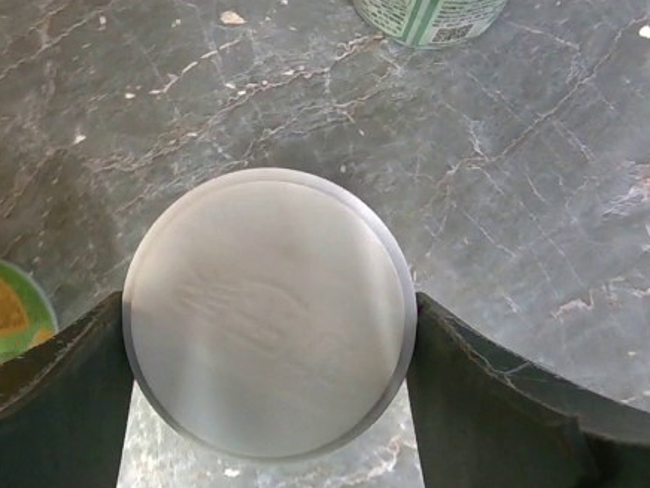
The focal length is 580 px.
I'm trying to figure out if the spot at pixel (255,391) or the spot at pixel (594,199) is closer to the camera. Which?
(A) the spot at pixel (255,391) (B) the spot at pixel (594,199)
=> (A)
I'm trying to figure out if the spot at pixel (90,352) or the spot at pixel (483,44) is closer to the camera. Which?
(A) the spot at pixel (483,44) (B) the spot at pixel (90,352)
=> (B)
distance from the spot at pixel (589,312) to the spot at pixel (255,391)?
(A) 15.6cm (B) 4.9cm (C) 2.7cm (D) 8.7cm
=> (A)
What is the direct line distance between the spot at pixel (483,44) and the spot at pixel (90,352)?
(A) 19.1cm (B) 33.1cm
=> (A)
